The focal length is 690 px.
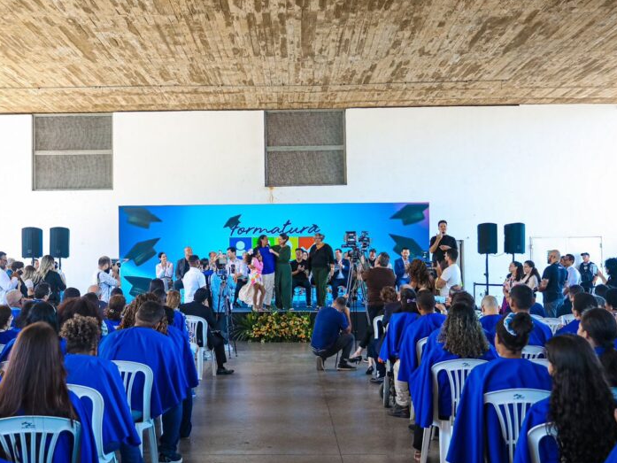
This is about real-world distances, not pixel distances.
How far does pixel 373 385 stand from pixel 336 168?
7.76 meters

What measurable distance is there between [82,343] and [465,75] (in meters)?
10.1

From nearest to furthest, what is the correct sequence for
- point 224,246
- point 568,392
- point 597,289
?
point 568,392, point 597,289, point 224,246

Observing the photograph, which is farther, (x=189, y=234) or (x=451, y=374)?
(x=189, y=234)

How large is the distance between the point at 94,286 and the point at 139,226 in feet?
22.7

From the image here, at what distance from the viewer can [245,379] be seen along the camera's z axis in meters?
7.88

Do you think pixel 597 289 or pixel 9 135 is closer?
pixel 597 289

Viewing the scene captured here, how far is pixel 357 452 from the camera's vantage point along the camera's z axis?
4.92m

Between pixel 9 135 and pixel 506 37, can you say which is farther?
pixel 9 135

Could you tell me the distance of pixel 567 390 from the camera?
244 cm

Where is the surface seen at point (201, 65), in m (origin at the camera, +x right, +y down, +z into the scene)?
(-1.74, -2.69, 11.15)

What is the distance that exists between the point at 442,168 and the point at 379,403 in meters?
8.80

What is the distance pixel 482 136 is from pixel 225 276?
6.35 metres

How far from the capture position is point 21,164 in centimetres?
1443

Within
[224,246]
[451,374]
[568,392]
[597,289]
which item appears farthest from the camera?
[224,246]

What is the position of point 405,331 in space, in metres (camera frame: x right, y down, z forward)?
(0.76, 0.78, 5.39)

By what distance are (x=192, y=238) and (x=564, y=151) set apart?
7973 mm

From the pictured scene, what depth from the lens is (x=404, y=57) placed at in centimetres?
1092

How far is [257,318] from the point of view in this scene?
38.3ft

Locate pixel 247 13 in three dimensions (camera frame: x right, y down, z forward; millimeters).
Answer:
(-791, -2808, 8912)

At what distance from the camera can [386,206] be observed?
14309mm

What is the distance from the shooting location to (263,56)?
423 inches

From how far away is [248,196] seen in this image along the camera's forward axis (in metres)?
14.5
